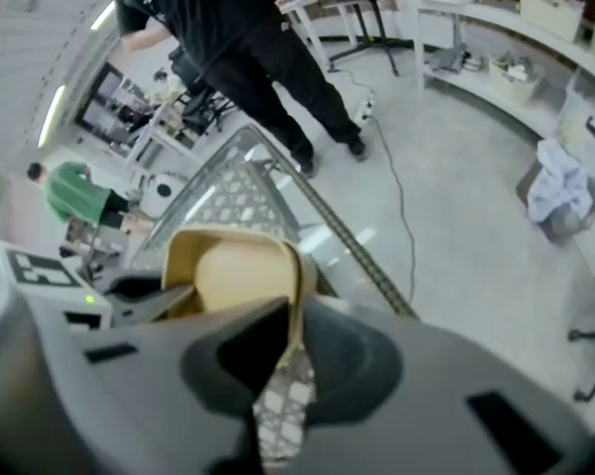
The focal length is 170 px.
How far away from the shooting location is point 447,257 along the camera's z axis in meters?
0.622

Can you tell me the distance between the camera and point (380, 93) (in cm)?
91.9

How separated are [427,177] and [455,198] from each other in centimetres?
16.9

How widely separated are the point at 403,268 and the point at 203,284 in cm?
78.4

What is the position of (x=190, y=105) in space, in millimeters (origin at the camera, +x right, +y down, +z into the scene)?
(-1437, -1708, 1654)

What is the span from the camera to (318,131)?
3.619ft

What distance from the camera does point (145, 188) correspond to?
3107 mm

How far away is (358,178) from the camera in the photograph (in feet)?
2.919

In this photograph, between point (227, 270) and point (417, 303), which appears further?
point (417, 303)

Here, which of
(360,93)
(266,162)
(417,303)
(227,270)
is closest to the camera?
(227,270)

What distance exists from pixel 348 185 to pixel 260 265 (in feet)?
2.883

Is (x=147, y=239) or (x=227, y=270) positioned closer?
(x=227, y=270)

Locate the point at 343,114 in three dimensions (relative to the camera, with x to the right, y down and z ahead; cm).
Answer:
(22.9, -59.2, 69.6)

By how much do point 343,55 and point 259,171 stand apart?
6.323ft

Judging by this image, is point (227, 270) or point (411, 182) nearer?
point (227, 270)

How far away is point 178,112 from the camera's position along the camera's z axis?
2006 mm

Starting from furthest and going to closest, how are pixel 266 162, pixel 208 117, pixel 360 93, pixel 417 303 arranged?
pixel 208 117 → pixel 360 93 → pixel 417 303 → pixel 266 162

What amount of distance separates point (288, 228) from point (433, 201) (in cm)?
81.0

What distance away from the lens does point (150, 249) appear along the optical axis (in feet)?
1.401

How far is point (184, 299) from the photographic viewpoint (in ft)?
0.590

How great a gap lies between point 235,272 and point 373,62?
6.382ft

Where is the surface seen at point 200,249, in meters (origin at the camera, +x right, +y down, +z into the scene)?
(-0.104, 0.015, 0.174)

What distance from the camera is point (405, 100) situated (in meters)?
0.816
